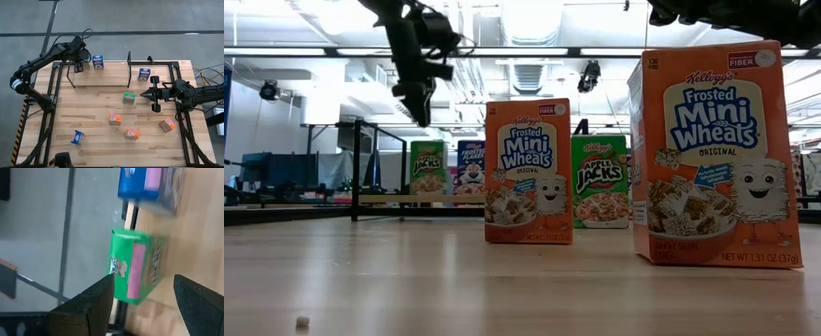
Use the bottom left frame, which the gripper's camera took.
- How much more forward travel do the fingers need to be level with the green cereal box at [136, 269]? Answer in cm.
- 3.5cm.
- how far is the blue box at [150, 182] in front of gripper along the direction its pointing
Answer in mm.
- 47mm.
